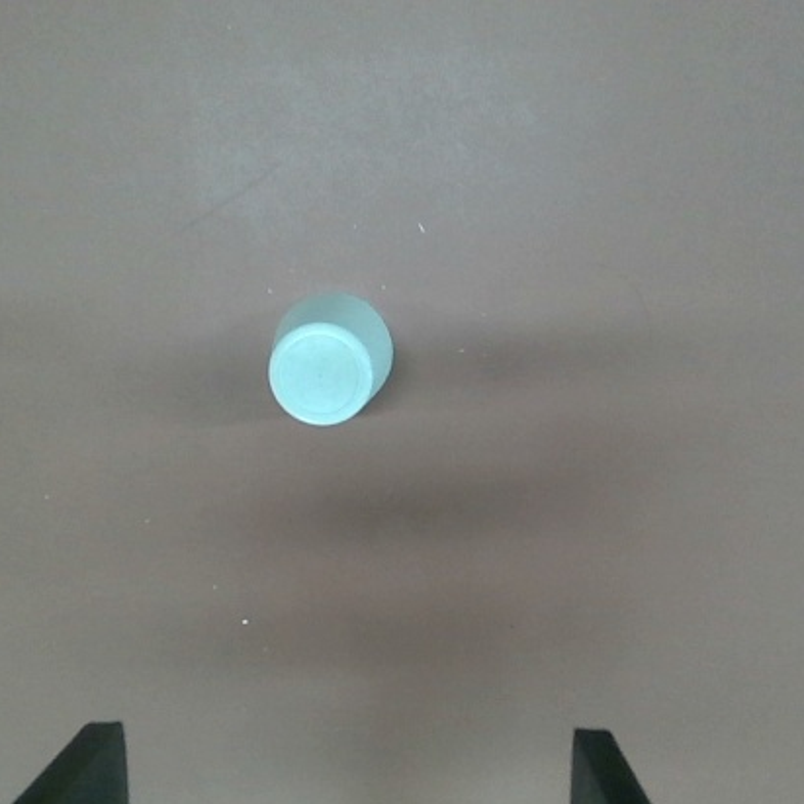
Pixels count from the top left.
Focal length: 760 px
Q: In the gripper's camera frame: up or down to point at the light blue cup?
A: Go up to aim at the light blue cup.
Q: hmm, the light blue cup... left of my hand or right?
A: I'd say left.
Q: Compute the depth of the light blue cup in camera coordinates.
A: I'd say 40.2 cm.
